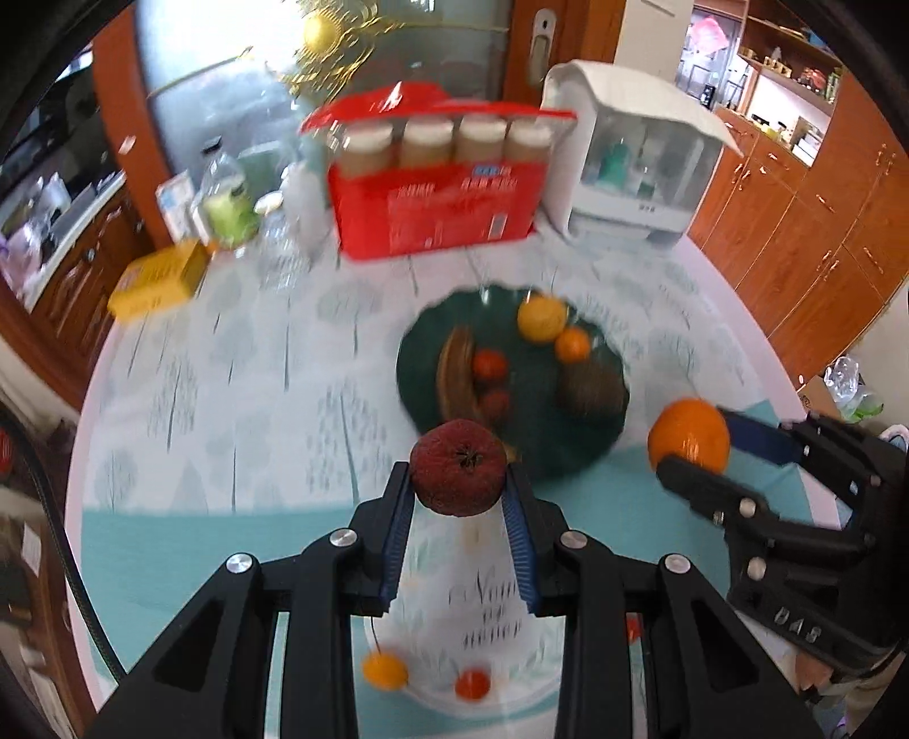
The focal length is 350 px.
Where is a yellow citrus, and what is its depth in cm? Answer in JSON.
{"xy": [543, 320], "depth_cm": 35.0}
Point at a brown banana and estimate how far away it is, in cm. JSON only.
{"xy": [455, 370], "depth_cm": 32.4}
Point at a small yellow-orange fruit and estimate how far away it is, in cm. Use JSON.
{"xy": [385, 671], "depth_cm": 19.2}
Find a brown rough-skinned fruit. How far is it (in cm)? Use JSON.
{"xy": [591, 393], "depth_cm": 29.8}
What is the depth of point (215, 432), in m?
0.309
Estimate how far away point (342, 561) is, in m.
0.068
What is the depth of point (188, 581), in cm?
22.3
